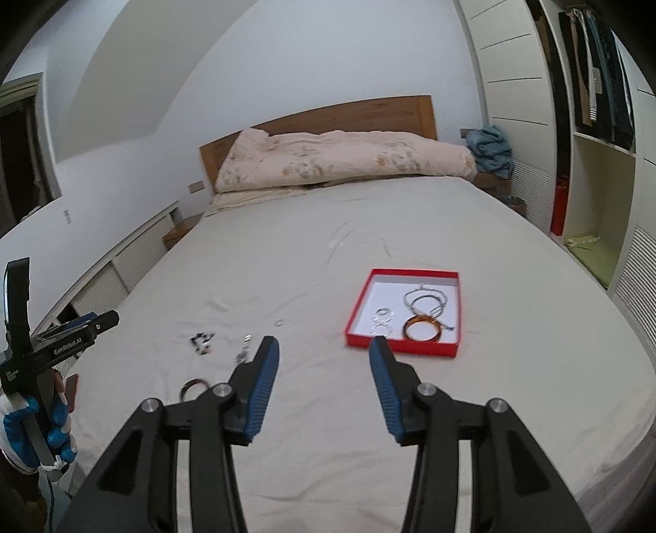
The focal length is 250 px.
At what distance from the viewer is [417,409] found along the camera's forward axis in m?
0.072

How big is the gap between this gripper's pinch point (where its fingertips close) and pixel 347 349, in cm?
33.7

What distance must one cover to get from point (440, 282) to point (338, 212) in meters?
0.631

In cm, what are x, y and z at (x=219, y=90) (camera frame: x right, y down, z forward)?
(-82.3, -144.2, 144.2)

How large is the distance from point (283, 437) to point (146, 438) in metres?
0.337

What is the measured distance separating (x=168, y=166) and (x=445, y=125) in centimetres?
235.2

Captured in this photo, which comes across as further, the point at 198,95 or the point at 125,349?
the point at 198,95

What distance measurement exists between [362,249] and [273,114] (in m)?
1.473

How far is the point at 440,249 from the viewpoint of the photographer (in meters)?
0.659

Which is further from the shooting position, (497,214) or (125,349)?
(497,214)

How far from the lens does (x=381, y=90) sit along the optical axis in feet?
4.626

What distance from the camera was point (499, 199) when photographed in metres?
1.391

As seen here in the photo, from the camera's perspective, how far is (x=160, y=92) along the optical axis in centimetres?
126.4

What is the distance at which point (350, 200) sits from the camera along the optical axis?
1.146 meters

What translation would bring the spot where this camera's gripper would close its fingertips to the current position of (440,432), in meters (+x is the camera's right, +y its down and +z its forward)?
(0.033, 0.009, -0.071)

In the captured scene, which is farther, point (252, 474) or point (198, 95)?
point (198, 95)

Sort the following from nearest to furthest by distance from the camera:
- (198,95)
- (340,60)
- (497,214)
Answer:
1. (497,214)
2. (340,60)
3. (198,95)

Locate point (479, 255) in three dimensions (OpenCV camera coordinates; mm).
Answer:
(419, -56, 593)

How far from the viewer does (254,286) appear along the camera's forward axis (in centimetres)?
70.2

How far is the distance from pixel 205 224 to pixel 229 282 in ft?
2.862

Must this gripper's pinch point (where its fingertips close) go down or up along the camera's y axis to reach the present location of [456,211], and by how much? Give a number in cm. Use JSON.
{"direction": "up", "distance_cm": 28.3}

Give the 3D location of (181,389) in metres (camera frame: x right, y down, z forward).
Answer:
(-0.300, 0.237, 0.428)

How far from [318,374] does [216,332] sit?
0.295 meters

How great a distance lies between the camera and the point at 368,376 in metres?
0.389

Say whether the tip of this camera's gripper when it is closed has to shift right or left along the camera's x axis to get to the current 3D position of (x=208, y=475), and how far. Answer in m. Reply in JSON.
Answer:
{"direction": "left", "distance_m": 0.030}

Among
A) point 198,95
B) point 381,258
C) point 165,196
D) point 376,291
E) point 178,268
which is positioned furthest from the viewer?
point 165,196

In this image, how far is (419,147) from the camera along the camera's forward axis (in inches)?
49.08
